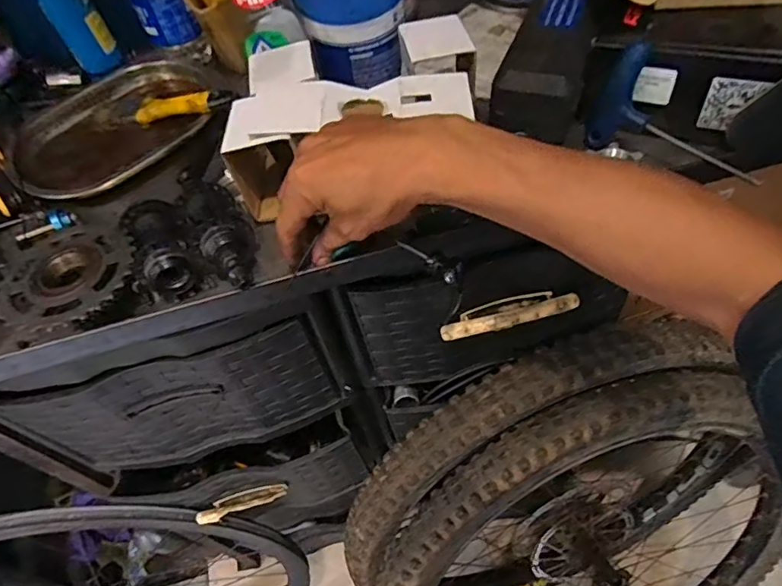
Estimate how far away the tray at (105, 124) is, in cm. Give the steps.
Endpoints: (19, 185), (211, 79)
Physical size ≈ 23.3 cm
Size in pixels = sqrt((211 - 19)^2 + (185 - 79)^2) = 219 px
Focal length ≈ 520 px
Distance = focal length * physical size / size in pixels = 520 * 23.3 / 219 = 55.3 cm
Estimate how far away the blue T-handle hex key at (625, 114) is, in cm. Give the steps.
Endpoints: (638, 41), (754, 185)
Physical size ≈ 15.1 cm
Size in pixels = sqrt((754 - 638)^2 + (185 - 41)^2) = 185 px
Distance = focal length * physical size / size in pixels = 520 * 15.1 / 185 = 42.4 cm
